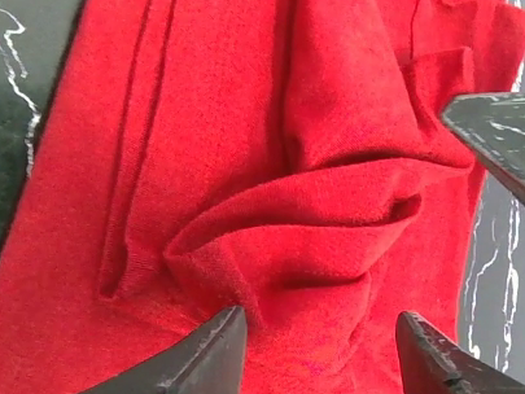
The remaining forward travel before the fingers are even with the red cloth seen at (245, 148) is 65 mm.
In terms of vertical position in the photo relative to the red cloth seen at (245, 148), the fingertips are further down.
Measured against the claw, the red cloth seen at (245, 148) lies left.
